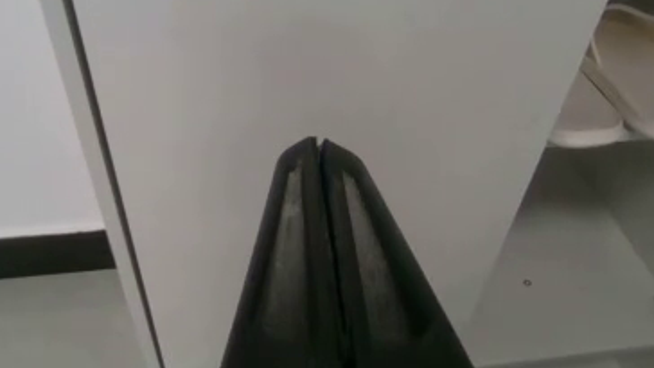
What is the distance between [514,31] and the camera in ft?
0.931

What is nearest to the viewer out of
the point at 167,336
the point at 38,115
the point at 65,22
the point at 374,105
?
the point at 65,22

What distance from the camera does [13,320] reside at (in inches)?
27.84

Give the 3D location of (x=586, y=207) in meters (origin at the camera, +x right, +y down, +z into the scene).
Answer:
(0.302, 0.027, 0.719)

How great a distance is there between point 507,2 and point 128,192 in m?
0.202

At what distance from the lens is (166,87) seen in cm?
25.5

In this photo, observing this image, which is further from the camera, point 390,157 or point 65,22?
point 390,157

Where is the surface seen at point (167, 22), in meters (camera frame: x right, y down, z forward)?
(-0.065, -0.066, 0.233)

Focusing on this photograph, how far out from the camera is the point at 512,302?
0.623 metres

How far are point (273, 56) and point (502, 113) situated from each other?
13.2 cm

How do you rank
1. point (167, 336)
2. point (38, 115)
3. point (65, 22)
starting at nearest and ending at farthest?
point (65, 22), point (167, 336), point (38, 115)

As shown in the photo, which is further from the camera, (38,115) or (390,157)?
(38,115)

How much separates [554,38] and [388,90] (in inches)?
3.24

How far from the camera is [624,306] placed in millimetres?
633

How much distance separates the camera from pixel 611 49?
1.699 feet

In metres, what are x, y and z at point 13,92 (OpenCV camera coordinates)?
(-0.320, -0.094, 0.572)

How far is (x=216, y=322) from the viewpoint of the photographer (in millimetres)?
398

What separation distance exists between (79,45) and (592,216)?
633mm

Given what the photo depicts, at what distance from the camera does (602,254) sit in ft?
2.212

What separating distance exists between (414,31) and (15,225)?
61.5 centimetres

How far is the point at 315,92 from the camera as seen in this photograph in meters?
0.279

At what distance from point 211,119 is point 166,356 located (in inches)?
8.60

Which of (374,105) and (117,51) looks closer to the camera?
(117,51)
